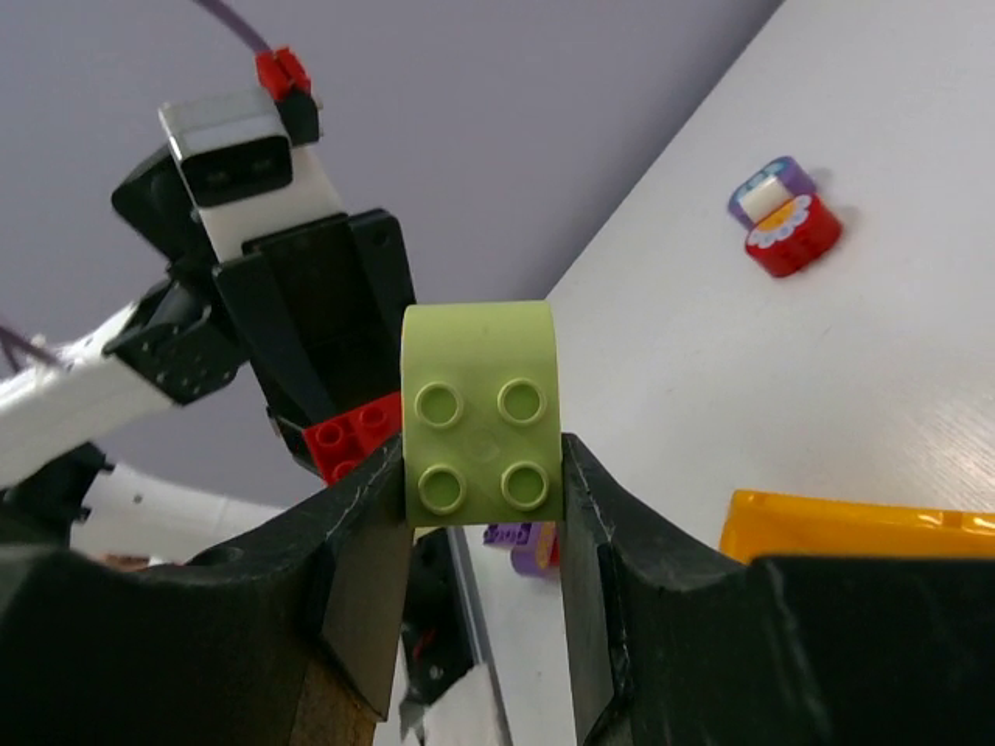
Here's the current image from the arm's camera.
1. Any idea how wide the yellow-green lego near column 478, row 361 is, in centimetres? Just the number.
3.1
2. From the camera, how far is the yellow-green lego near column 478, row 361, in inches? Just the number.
4.8
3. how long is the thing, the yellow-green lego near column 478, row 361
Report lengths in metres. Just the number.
0.045
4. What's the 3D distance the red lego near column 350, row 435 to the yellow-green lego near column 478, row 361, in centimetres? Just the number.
6.5
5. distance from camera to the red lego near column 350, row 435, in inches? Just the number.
6.8
